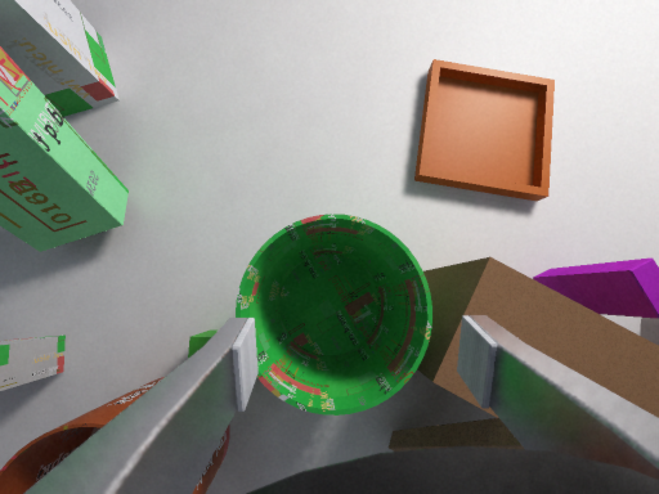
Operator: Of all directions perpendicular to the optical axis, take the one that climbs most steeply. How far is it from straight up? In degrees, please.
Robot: 81 degrees
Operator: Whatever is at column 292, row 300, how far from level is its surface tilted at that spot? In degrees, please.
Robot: 0 degrees
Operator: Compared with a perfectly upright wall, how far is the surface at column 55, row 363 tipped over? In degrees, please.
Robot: 0 degrees
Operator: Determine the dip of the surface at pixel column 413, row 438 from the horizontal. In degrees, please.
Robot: 90 degrees
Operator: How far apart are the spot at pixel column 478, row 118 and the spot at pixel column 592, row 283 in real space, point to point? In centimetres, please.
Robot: 15.7 centimeters
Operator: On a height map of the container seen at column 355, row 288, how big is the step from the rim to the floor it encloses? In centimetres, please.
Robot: 9.0 centimeters
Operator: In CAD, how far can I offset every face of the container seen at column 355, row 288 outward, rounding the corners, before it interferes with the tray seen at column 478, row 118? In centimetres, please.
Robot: 8.3 centimeters
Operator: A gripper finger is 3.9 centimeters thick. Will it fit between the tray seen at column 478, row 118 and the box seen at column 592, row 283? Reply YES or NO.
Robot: YES
